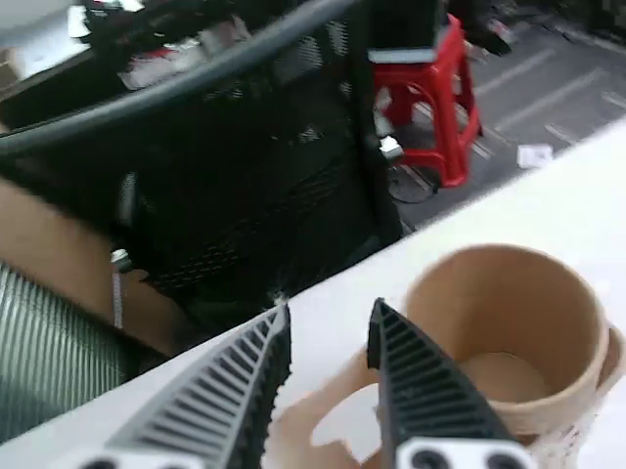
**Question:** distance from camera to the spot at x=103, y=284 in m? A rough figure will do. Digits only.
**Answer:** 1.17

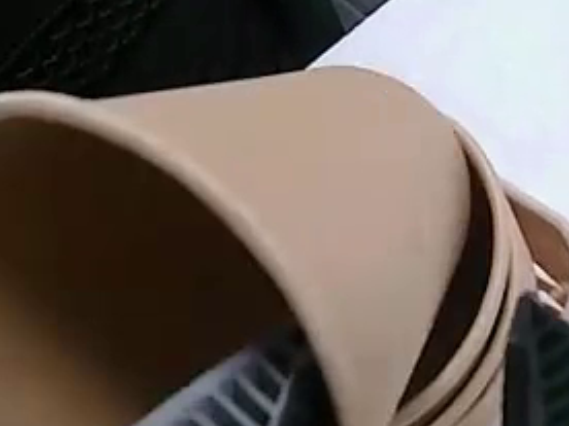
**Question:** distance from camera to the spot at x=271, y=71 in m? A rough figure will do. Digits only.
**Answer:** 0.81

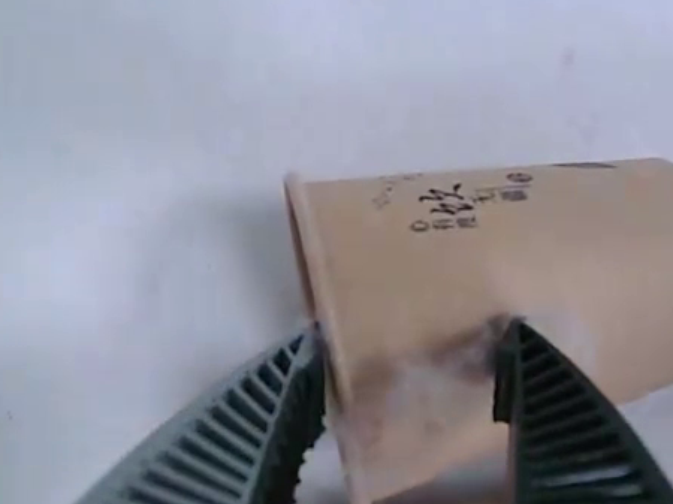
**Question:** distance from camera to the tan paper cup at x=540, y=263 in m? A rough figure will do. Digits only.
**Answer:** 0.13

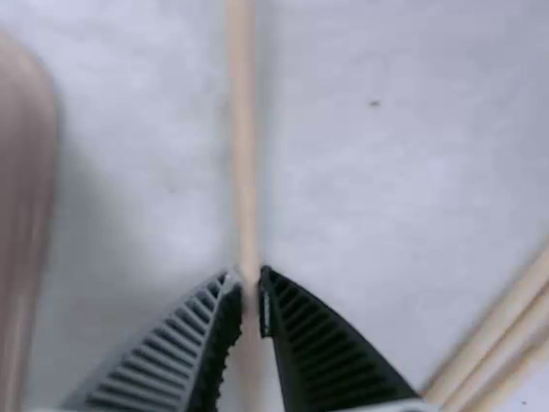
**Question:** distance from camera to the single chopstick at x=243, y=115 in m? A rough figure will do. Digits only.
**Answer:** 0.12

